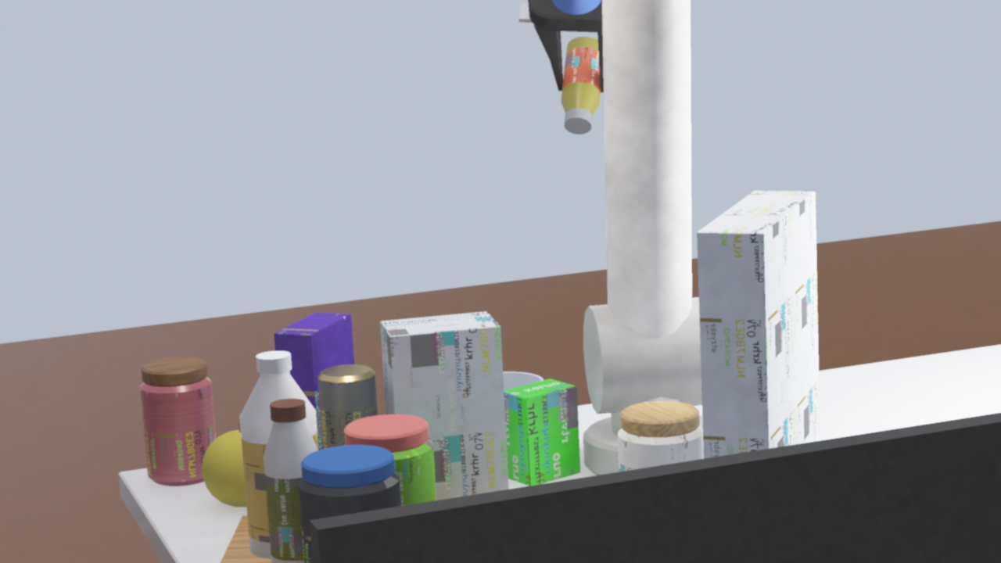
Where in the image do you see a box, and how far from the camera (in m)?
(759, 324), 1.687 m

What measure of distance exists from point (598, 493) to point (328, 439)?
63.7cm

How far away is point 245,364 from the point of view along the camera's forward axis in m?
5.822

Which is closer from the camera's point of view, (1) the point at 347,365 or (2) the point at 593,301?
(1) the point at 347,365

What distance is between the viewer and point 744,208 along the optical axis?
1.781m

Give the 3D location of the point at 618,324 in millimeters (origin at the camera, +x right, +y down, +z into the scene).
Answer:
(112, 41, 2001)

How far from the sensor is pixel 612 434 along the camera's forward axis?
6.727ft

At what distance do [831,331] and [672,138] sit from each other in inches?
157.45

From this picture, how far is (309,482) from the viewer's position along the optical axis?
171.5 centimetres

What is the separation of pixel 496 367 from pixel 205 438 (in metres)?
0.334

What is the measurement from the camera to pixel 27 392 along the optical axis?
5.635 m

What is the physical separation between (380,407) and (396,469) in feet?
11.561

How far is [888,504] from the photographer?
4.630 feet

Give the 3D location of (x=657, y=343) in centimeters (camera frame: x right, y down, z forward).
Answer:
(14.8, 5.9, 199.6)

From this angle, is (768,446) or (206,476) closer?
(768,446)

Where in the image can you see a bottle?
(286, 478)

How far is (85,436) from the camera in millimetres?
5181

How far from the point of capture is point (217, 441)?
1984 mm

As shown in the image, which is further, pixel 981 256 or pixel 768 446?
pixel 981 256
